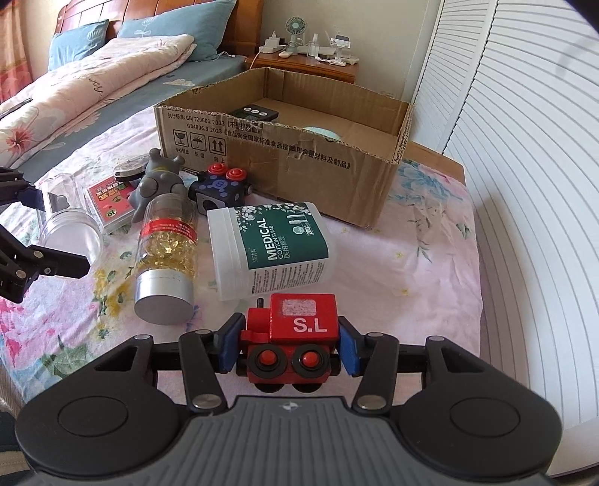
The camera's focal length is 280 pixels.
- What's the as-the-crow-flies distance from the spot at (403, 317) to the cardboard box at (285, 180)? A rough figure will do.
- roughly 16 cm
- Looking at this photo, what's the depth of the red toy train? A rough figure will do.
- roughly 11 cm
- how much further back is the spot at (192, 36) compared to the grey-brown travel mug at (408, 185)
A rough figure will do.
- can't see any grey-brown travel mug
